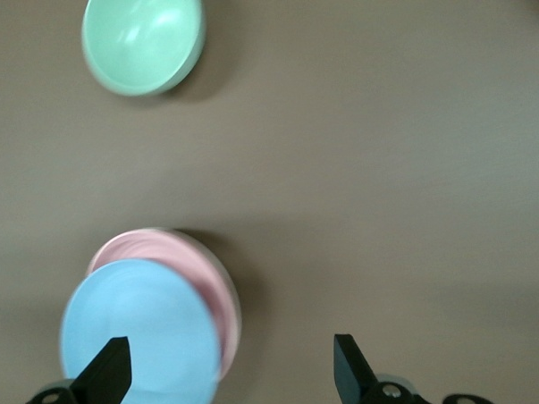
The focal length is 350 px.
how should u move the fingers to reach the pink plate at (174, 249) (side, height, depth)
Report lengths in centimetres. A rough figure will do. 7cm to the left / 0cm up / 19cm forward.
Work out how far the gripper fingertips are from the blue plate at (138, 299). Report lengths in centimetres. A rough figure will do. ~21cm.
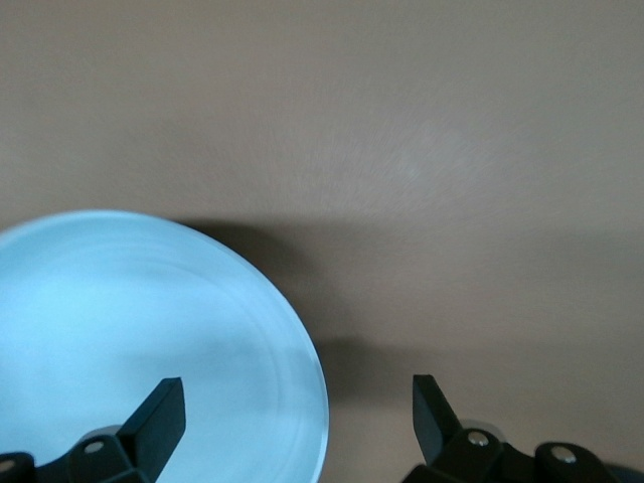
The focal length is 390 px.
how should u move the fingers to reach the blue plate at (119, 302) (side, height, depth)
Report lengths in centimetres. A rough figure will do. 10cm to the left / 2cm up / 4cm forward.
